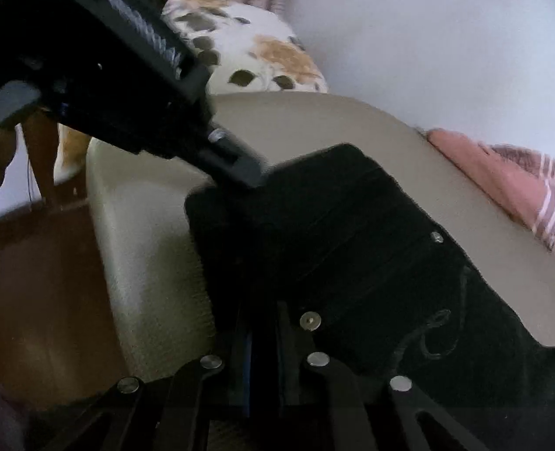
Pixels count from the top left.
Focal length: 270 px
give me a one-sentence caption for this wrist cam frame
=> A gripper reaches for a dark garment lying on a beige bed.
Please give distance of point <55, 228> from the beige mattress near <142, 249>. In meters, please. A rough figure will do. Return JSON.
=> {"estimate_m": 1.11}
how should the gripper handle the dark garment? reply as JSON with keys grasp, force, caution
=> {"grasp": "pinch a fold of the fabric", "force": "moderate", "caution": "avoid closing on the metal studs and lift slowly so it doesn't snag"}
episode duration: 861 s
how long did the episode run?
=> 861 s
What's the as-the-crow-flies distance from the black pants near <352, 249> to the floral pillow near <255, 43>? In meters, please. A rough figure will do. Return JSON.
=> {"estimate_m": 0.55}
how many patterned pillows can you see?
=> just one
